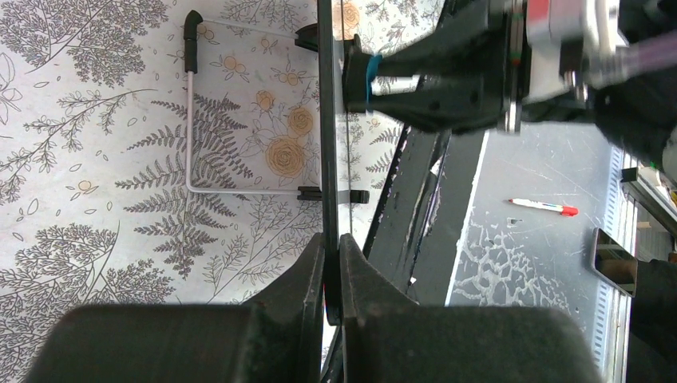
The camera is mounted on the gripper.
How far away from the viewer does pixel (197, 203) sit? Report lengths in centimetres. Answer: 28.4cm
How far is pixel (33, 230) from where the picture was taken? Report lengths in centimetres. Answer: 23.1cm
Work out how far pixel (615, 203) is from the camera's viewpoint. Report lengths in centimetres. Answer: 63.7cm
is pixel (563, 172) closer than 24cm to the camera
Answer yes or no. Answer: no
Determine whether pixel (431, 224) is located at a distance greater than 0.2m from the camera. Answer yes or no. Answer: yes
